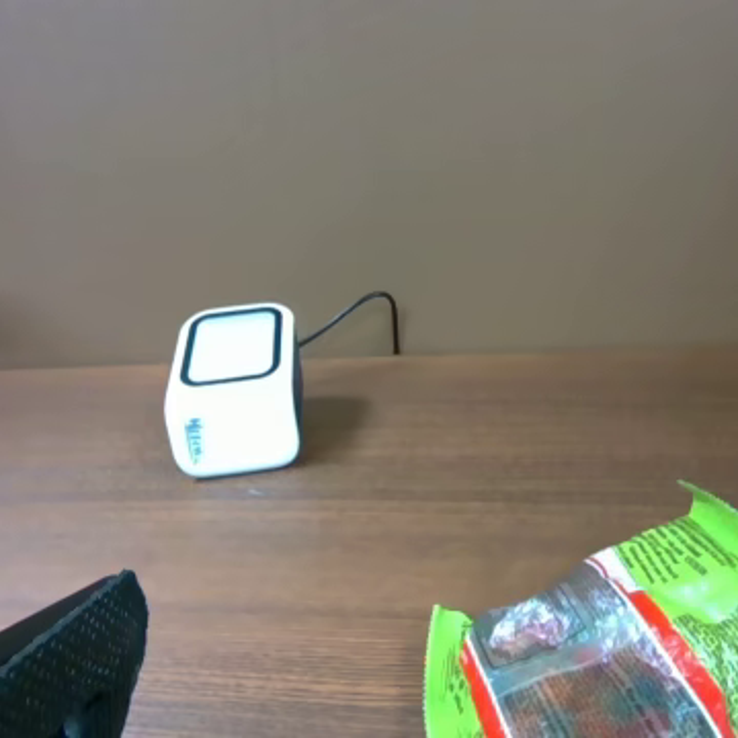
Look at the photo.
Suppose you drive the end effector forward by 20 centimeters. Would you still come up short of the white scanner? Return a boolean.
True
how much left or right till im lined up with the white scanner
Left by 16.6 centimeters.
